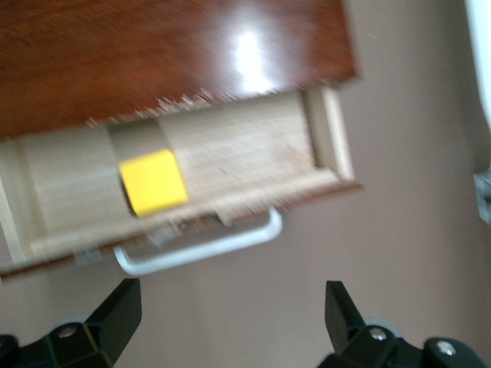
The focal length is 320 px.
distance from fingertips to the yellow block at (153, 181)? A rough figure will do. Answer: 7 inches.
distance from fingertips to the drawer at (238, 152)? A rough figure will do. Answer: 8 inches.
